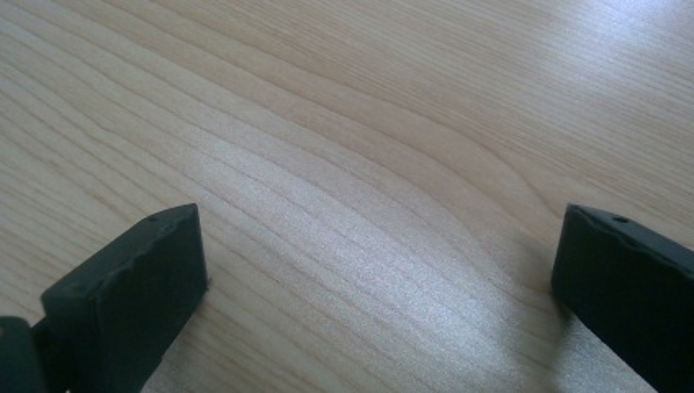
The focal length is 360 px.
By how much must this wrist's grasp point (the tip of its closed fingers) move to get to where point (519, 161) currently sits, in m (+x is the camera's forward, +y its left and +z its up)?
(0.001, -0.047, 0.018)

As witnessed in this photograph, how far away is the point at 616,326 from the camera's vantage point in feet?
0.225

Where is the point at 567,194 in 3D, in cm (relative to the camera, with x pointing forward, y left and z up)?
(10.9, -6.8, 0.1)

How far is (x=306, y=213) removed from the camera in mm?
106

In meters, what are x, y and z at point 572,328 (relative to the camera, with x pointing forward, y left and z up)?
(0.092, -0.059, -0.034)

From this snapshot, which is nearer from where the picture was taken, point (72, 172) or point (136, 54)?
point (72, 172)

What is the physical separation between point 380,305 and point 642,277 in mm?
56

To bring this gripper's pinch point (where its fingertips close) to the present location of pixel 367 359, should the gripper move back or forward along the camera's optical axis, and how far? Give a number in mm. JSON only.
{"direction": "back", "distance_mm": 24}

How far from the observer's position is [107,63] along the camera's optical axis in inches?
5.23

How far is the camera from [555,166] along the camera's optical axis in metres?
0.113

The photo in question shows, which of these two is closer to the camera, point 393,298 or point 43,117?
point 393,298

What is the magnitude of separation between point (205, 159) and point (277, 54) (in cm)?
5.0

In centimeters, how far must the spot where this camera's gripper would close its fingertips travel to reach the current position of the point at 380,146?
2.3

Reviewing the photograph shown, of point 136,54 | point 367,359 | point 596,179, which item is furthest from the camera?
point 136,54

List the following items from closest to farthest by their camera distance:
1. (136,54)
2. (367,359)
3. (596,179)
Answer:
(367,359), (596,179), (136,54)

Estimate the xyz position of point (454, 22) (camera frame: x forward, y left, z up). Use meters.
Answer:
(0.142, -0.043, 0.070)

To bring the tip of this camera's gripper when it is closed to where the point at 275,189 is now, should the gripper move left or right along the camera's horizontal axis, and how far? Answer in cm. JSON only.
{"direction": "left", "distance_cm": 3.0}

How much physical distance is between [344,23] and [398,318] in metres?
0.113

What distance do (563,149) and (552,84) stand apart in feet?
0.093

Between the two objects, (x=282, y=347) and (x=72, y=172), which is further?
(x=72, y=172)

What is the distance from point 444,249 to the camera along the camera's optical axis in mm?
101

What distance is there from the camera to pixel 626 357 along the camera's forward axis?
0.220ft

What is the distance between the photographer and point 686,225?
0.104m

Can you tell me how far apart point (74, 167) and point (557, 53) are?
175 millimetres

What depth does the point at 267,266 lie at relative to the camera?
0.099 meters

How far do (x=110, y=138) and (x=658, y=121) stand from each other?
7.28 inches

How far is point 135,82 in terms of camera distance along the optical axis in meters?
0.128
